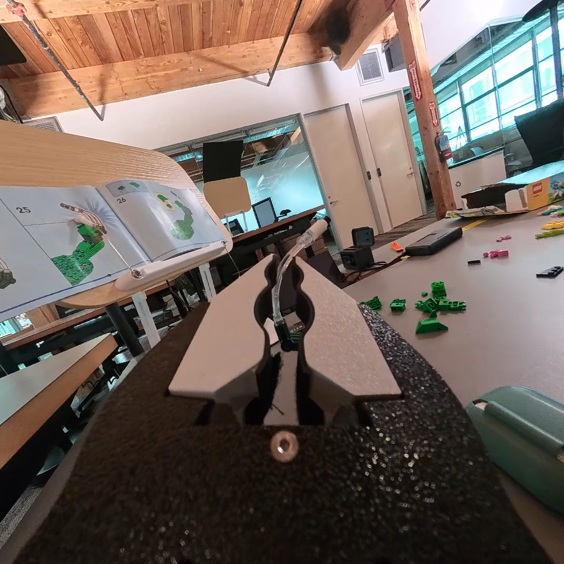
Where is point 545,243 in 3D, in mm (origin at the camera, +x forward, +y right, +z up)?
(362, 403, 60)

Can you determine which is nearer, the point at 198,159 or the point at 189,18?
the point at 189,18

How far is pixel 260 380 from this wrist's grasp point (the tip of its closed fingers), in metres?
0.093

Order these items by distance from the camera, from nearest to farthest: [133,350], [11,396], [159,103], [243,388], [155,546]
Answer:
[155,546]
[243,388]
[11,396]
[133,350]
[159,103]

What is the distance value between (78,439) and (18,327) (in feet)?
13.350

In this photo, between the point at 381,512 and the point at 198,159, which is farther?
the point at 198,159

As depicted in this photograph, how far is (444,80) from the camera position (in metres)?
4.305

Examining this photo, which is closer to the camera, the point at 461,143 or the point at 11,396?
the point at 11,396

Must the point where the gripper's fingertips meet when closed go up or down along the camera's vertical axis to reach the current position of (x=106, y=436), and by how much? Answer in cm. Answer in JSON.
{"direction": "down", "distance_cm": 5.1}

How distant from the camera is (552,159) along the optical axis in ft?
5.292

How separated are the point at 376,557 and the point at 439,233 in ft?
2.036

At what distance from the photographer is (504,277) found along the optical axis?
31.0 centimetres

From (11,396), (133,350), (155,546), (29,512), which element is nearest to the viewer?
(155,546)

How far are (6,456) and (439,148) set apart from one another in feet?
13.964

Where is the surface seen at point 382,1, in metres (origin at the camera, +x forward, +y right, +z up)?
(3.011, 1.284, 3.572)

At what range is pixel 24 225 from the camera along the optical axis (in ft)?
0.756

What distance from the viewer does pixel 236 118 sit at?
3601mm

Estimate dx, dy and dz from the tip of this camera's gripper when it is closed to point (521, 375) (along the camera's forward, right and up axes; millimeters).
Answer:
(23, 177, -84)

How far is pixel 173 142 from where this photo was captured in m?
3.384

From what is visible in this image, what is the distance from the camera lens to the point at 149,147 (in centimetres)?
329.4

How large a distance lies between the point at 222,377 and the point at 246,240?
1732mm

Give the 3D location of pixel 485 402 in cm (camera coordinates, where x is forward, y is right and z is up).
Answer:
(14.2, 12.2, -7.2)

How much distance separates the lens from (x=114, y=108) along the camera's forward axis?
311.2 cm

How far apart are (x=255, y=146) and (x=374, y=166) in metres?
2.249

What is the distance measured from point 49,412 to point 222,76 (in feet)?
14.563

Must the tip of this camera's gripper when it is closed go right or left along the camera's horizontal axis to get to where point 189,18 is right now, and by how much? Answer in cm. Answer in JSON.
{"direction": "left", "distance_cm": 108.7}

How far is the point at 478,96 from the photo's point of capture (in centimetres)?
428.5
